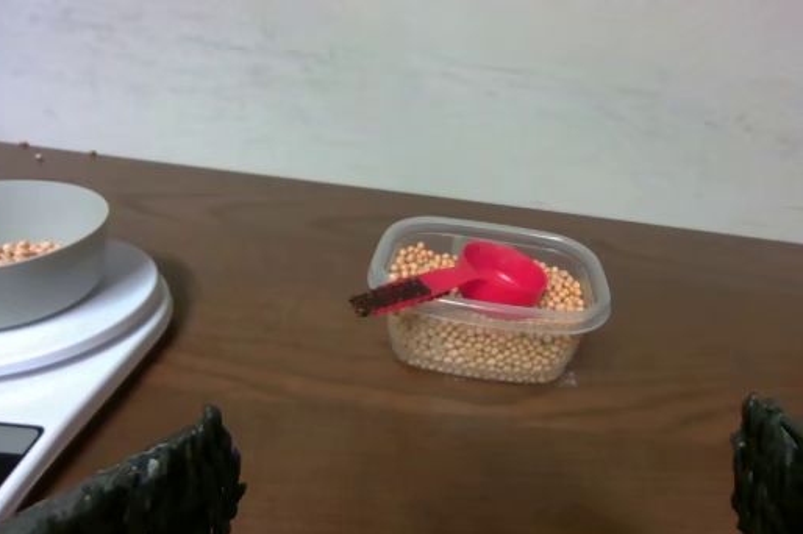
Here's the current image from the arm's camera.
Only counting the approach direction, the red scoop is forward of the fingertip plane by 9.8 inches.
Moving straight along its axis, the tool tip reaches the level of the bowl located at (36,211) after 9.6 inches.
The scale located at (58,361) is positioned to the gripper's left.
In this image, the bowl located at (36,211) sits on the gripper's left.
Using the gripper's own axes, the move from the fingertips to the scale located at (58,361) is 9.2 inches left, 3.4 inches down and 6.3 inches forward.
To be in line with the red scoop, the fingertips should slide 0.6 inches right.
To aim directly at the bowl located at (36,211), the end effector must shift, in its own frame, down.
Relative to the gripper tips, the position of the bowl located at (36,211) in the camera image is higher.
